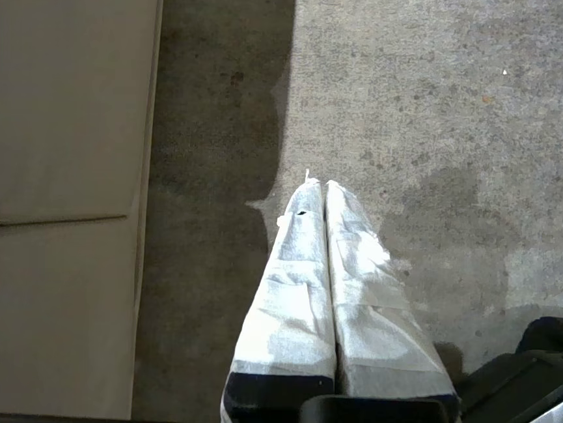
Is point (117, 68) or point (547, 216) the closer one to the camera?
point (117, 68)

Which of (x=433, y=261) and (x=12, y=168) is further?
(x=433, y=261)

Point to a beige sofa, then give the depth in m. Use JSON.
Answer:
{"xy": [15, 172], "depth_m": 0.206}

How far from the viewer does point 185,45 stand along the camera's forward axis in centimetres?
56.7

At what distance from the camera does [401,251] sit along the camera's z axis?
1.854ft

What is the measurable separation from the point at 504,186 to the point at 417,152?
124 mm

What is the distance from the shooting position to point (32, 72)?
204 millimetres

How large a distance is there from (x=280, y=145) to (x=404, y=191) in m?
0.177

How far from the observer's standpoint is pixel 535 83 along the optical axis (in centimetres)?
55.5

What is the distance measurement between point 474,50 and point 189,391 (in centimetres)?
59.4

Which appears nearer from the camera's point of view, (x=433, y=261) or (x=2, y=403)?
(x=2, y=403)

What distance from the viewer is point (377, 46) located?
0.562 meters

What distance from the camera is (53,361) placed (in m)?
0.261

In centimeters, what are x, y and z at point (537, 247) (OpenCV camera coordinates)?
(33.9, 4.8, 55.9)

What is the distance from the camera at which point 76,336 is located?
11.47 inches

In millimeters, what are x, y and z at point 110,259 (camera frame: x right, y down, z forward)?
(-142, 40, 351)

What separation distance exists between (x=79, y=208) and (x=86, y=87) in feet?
0.266

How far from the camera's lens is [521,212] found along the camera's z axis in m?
0.559
